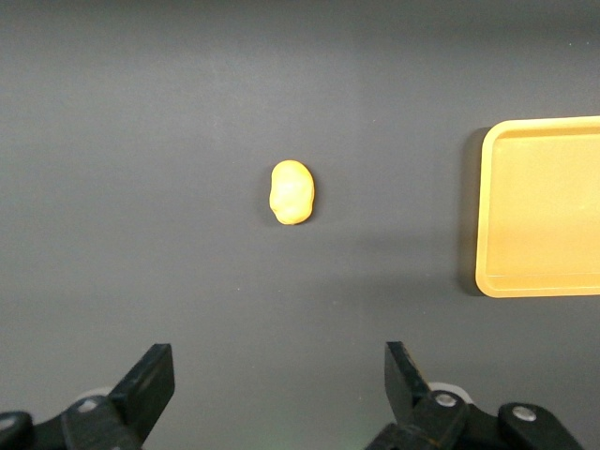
find the forward offset of the potato at pixel (291, 191) from the fingertips along the gripper's axis
(Unit: cm) Digits only.
=> 36.3
For the potato at pixel (291, 191), give the up-or-down offset from the gripper's boresight in the wrist image. (Unit: cm)
=> up by 8.4
